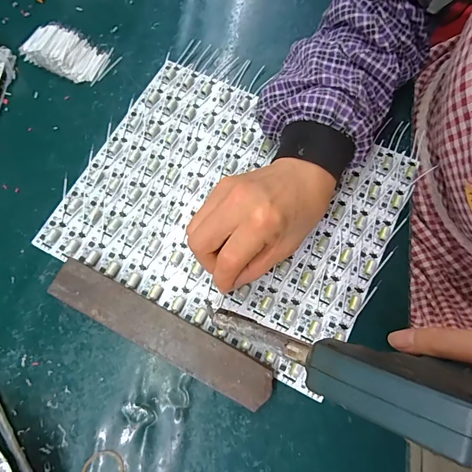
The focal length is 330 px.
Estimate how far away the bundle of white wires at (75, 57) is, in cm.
37.0
